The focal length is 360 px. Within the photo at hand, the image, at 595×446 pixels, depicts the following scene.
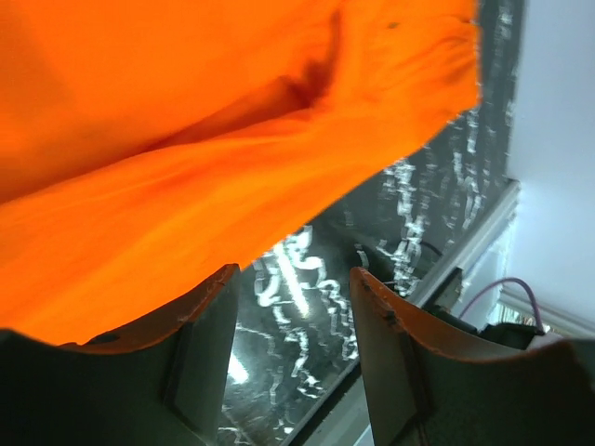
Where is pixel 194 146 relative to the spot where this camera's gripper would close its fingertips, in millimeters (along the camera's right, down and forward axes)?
(-48, -57, 23)

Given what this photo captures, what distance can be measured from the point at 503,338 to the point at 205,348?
0.436m

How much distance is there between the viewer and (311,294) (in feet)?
1.039

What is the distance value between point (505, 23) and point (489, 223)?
0.299 meters

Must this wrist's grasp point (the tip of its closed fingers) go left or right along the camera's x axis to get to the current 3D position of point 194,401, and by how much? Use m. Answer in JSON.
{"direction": "left", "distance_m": 0.023}

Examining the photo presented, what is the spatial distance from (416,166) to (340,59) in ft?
0.594

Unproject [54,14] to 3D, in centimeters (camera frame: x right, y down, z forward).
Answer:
(-9.2, -7.9, 13.4)

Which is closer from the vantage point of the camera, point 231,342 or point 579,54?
point 231,342

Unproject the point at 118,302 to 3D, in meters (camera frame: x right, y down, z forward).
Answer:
(-0.096, 0.041, 0.192)

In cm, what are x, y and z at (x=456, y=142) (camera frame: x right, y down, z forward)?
(18.0, -9.5, 41.0)

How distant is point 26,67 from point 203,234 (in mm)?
111

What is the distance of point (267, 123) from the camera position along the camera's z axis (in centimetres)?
19.8

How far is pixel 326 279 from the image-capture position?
32.4cm

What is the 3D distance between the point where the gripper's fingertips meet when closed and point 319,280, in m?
0.170

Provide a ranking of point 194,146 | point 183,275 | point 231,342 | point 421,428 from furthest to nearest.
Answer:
1. point 183,275
2. point 194,146
3. point 231,342
4. point 421,428

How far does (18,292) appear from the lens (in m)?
0.158

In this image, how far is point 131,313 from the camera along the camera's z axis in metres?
0.200

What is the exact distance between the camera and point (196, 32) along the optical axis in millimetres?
170

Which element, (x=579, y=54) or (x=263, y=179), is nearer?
(x=263, y=179)

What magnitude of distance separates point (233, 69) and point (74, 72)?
7.4cm

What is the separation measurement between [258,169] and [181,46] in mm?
77

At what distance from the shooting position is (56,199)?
0.498 feet

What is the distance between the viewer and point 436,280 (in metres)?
0.510

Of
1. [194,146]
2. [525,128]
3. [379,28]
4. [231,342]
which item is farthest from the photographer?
[525,128]

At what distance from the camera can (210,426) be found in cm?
10.4

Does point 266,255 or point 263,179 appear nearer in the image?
point 263,179

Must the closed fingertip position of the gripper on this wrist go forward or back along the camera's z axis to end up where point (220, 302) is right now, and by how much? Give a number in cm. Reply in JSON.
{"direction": "back", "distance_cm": 3.7}
